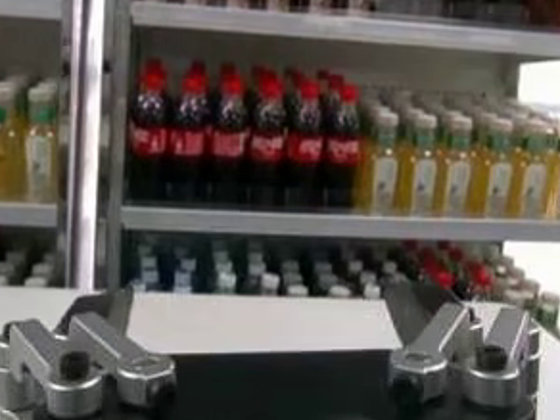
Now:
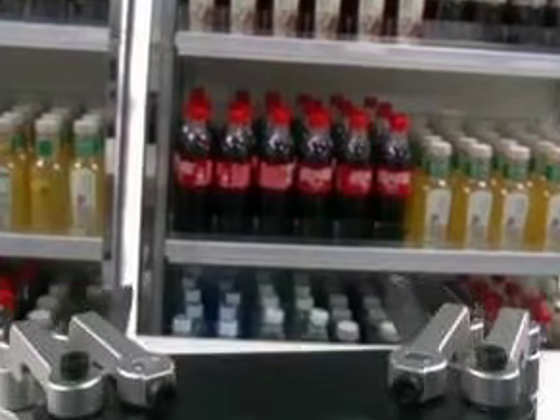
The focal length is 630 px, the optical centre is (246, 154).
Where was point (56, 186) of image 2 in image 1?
[11, 154]
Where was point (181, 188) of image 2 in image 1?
[136, 156]
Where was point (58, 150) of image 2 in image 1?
[13, 118]
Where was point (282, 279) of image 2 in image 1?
[237, 245]
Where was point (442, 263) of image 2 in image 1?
[388, 229]
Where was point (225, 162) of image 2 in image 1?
[179, 130]
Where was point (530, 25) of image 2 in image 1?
[474, 1]
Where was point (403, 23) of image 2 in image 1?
out of view
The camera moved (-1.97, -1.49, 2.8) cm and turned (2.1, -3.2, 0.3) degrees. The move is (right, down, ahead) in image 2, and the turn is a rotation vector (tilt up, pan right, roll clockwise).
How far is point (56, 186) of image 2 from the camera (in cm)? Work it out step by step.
Same point in image 1: (11, 154)
Lens distortion: small
Corrected for the turn = (11, 154) rotated by (-2.1, 3.2, -0.3) degrees = (50, 178)
Shift in y = 178 - 186 = -8 px, too small to triangulate
Depth by eye ≈ 110.5 cm
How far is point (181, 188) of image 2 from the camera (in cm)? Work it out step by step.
Same point in image 1: (136, 156)
Lens distortion: small
Corrected for the turn = (136, 156) rotated by (-2.1, 3.2, -0.3) degrees = (172, 179)
Shift in x = 172 - 181 = -9 px, too small to triangulate
Depth by eye ≈ 110.3 cm
